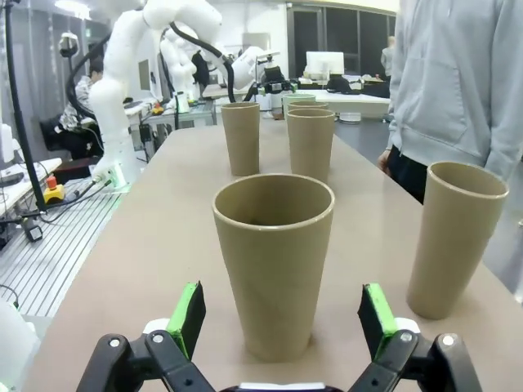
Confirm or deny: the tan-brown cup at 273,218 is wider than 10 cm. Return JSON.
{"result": false}
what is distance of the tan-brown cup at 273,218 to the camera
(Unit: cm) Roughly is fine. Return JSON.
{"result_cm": 27}
